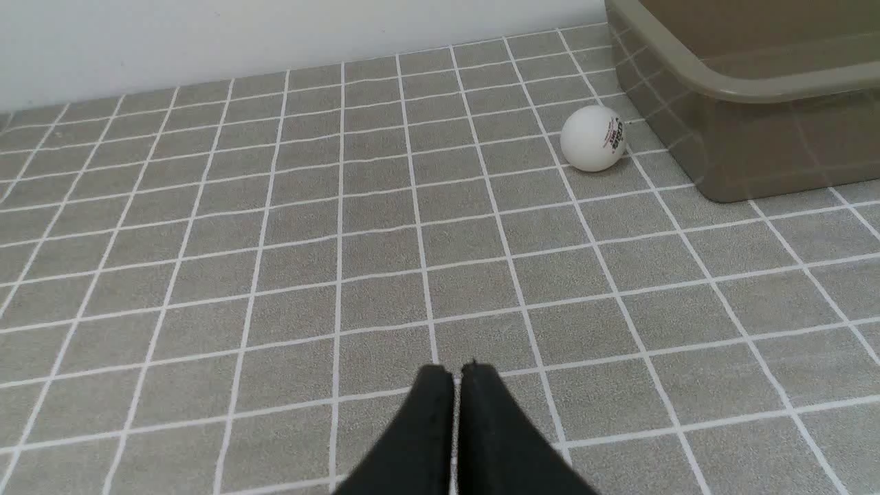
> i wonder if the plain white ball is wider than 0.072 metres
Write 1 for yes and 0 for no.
0
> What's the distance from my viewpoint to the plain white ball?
Approx. 0.375 metres.
